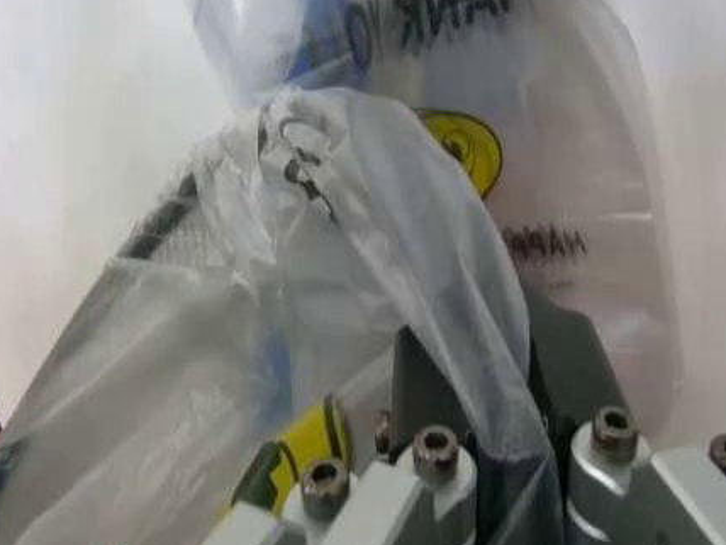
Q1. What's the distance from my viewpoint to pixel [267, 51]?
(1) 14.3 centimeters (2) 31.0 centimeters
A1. (2)

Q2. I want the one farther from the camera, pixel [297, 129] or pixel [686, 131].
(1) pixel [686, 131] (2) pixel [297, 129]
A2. (1)

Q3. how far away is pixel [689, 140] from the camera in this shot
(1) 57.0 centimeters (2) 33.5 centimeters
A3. (2)

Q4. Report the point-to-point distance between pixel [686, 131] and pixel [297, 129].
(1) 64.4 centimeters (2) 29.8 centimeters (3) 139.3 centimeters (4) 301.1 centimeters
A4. (2)

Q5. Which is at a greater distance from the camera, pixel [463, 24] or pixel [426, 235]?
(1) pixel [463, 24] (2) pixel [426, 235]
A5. (1)

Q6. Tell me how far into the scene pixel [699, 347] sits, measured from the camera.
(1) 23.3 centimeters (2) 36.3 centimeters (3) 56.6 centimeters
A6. (2)

